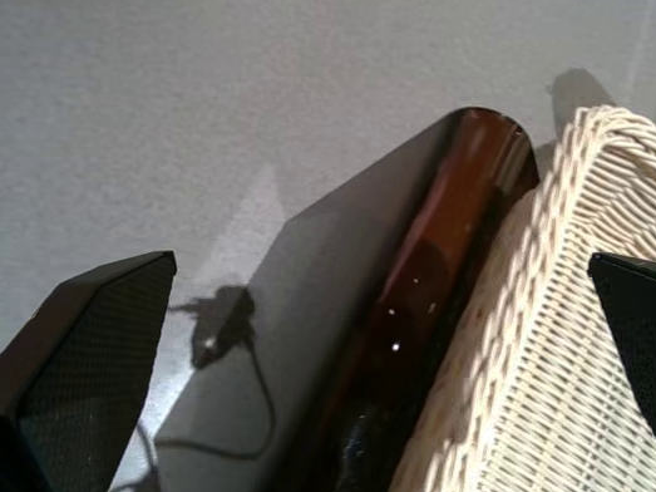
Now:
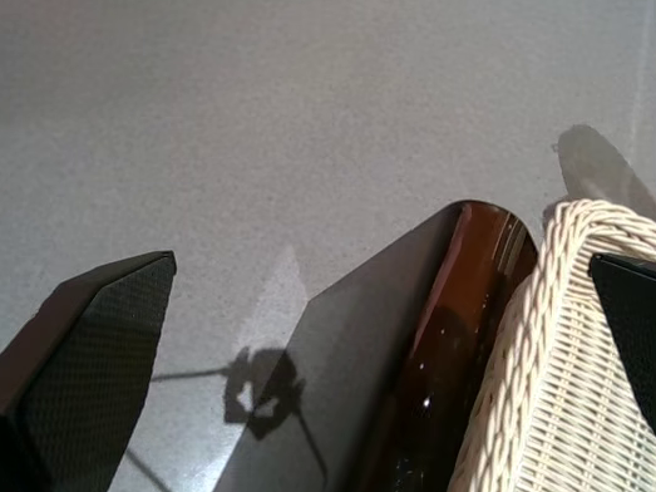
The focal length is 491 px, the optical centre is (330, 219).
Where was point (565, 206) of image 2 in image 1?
[584, 111]
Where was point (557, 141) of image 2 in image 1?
[552, 83]
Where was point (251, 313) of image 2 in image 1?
[224, 230]
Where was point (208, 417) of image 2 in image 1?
[173, 332]
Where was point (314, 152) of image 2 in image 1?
[301, 69]
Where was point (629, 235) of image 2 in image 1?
[646, 149]
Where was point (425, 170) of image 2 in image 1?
[416, 99]
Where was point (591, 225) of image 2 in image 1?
[609, 134]
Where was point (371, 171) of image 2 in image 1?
[360, 94]
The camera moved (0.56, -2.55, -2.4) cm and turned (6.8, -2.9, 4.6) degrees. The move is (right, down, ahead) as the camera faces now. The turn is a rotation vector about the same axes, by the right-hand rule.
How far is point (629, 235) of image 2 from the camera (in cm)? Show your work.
Match in image 1: (646, 149)
Lens distortion: small
Corrected for the turn = (646, 149) rotated by (-6.8, 2.9, -4.6) degrees = (673, 180)
Parallax in y = 180 − 235 = -55 px
Pixels from centre = 180 − 219 = -39 px
Depth = (focal length × move down − pixels from centre × move ahead) ÷ parallax = (491 × (-2.55) − (-39) × (-2.4)) ÷ (-55) = (-1252.05 − 93.6) ÷ (-55) = -1345.65 ÷ (-55) = 24.5 cm
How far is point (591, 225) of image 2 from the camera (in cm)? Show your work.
Match in image 1: (609, 134)
Lens distortion: small
Corrected for the turn = (609, 134) rotated by (-6.8, 2.9, -4.6) degrees = (632, 168)
Parallax in y = 168 − 225 = -57 px
Pixels from centre = 168 − 219 = -51 px
Depth = (focal length × move down − pixels from centre × move ahead) ÷ parallax = (491 × (-2.55) − (-51) × (-2.4)) ÷ (-57) = (-1252.05 − 122.4) ÷ (-57) = -1374.45 ÷ (-57) = 24.1 cm
